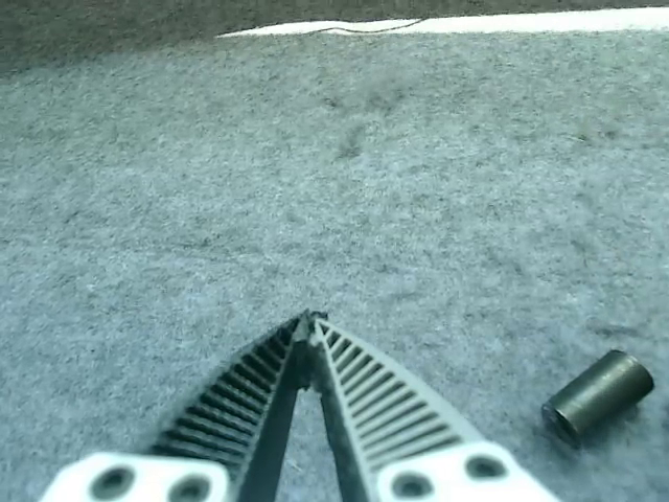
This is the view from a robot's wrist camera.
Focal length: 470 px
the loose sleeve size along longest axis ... 3.7 centimetres
